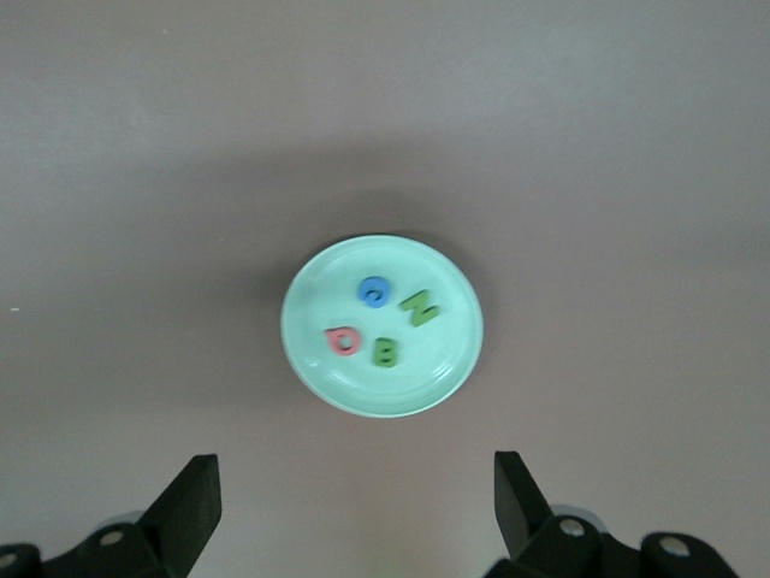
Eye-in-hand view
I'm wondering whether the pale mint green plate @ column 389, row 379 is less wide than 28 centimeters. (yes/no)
yes
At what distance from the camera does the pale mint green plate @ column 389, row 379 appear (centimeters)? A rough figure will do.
51 centimeters
